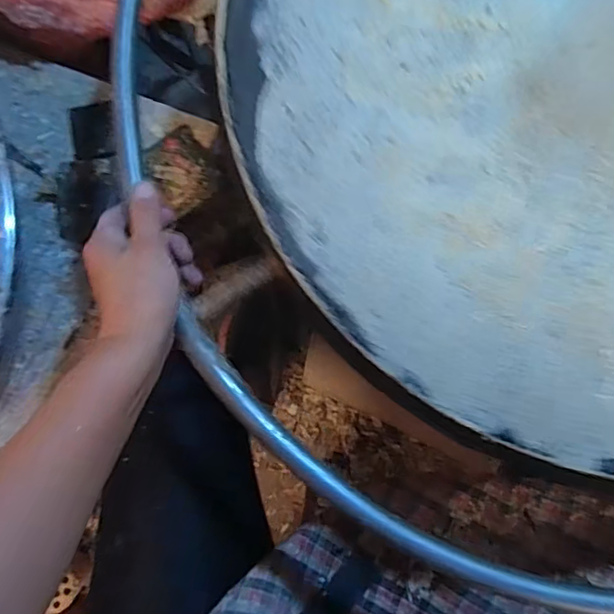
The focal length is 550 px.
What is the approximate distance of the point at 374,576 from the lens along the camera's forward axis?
21.35 inches

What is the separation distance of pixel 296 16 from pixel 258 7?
2.9cm

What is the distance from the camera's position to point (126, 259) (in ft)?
1.274

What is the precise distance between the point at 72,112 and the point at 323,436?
2.691 ft

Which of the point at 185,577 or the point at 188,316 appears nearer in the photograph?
the point at 188,316

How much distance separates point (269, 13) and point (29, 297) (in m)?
0.385

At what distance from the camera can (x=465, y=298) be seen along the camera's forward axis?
36.9 cm

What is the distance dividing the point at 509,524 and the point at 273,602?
0.228 metres

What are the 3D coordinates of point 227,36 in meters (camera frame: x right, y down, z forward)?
(-0.057, -0.200, 0.406)

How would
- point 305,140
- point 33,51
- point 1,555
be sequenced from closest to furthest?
point 1,555 < point 305,140 < point 33,51

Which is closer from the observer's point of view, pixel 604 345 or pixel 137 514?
pixel 604 345

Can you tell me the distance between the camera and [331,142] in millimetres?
389

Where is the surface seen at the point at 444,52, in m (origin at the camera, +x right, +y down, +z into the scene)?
(0.101, -0.186, 0.388)

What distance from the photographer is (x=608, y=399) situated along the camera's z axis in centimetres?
35.2

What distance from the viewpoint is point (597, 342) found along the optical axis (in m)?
0.356

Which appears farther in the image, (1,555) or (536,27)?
(536,27)

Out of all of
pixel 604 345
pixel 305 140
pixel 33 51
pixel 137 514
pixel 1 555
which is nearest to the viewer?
pixel 1 555

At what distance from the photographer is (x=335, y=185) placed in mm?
385

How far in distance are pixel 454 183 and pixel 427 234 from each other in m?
0.041

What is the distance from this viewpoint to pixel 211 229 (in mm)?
692

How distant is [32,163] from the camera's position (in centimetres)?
62.4

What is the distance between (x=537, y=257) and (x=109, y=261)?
0.292 m

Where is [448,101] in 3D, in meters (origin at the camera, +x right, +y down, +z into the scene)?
(0.102, -0.148, 0.383)
